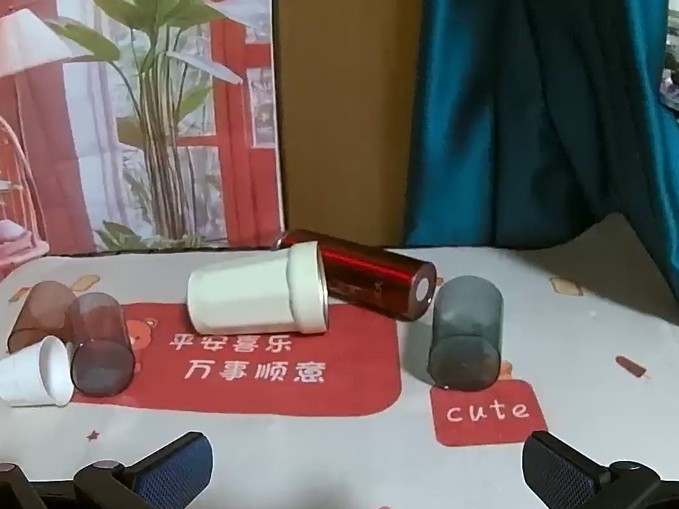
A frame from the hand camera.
To protect a centred gripper from the small white cup @ 32,376, on which side should a bumper pad go, left or right?
=> left
If a spotlight sweeping sideways lit the large white cup @ 270,292 first and then the small white cup @ 32,376, which way was it moving, left or right?
=> left
Measuring distance in pixels from the image's bottom edge, which of the large white cup @ 270,292 or the small white cup @ 32,376 is farther?
=> the large white cup
If this photo were flipped upside down, would the large white cup @ 270,292 appear below the small white cup @ 32,376?
=> yes
